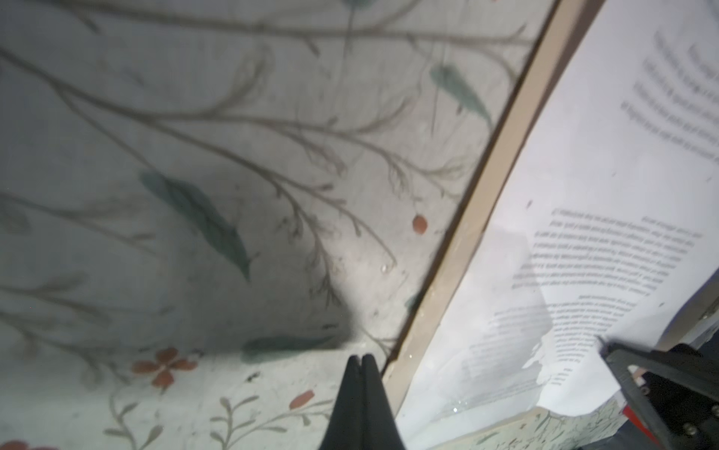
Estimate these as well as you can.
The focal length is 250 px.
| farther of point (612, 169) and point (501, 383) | Point (501, 383) |
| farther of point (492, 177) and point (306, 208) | Point (492, 177) |
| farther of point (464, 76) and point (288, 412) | Point (288, 412) |
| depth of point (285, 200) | 2.7 inches |
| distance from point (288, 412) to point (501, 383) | 5.8 inches |
